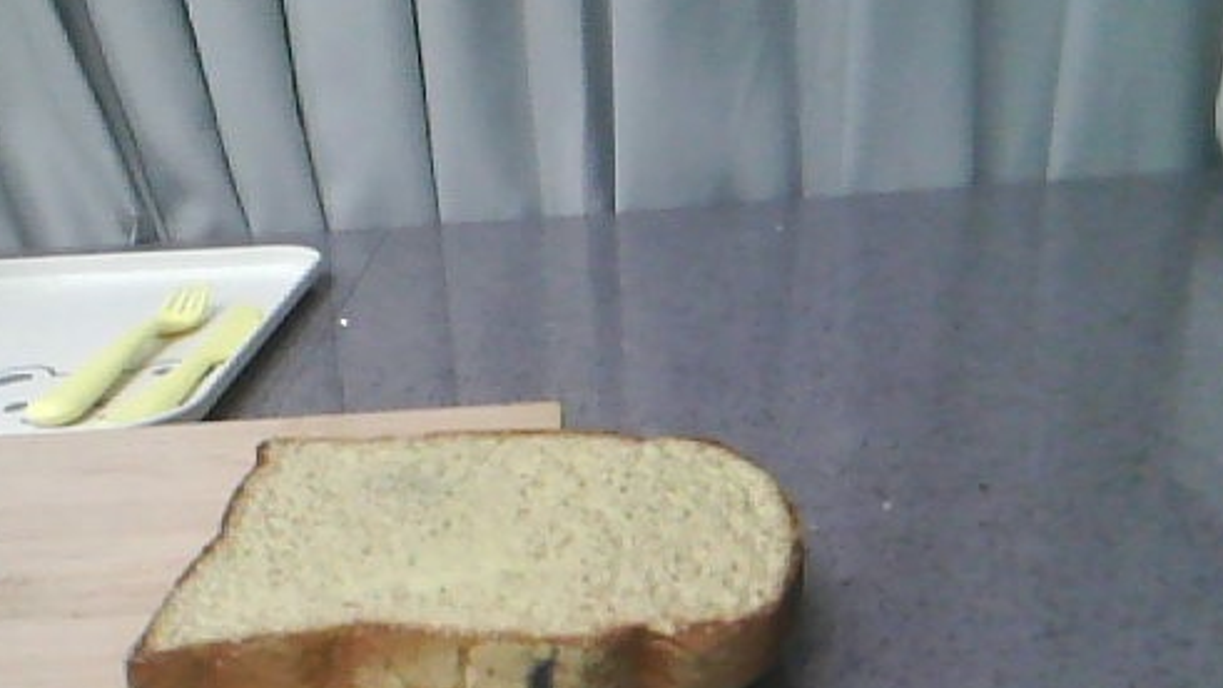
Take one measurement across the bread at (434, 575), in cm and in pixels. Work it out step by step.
Actual span ≈ 14.0 cm
Edge pixels: (174, 585), (801, 562)
Apparent span = √((801 - 174)² + (585 - 562)²) = 627 px
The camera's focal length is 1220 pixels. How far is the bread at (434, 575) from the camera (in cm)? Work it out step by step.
Distance from the camera = focal length × actual span / apparent span = 1220 × 14.0 / 627 = 27.2 cm
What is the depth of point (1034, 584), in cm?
31.2
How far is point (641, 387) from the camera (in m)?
0.467
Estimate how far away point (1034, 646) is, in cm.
28.6
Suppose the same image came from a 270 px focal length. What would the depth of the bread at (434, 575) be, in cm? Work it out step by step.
Distance from the camera = focal length × actual span / apparent span = 270 × 14.0 / 627 = 6.0 cm
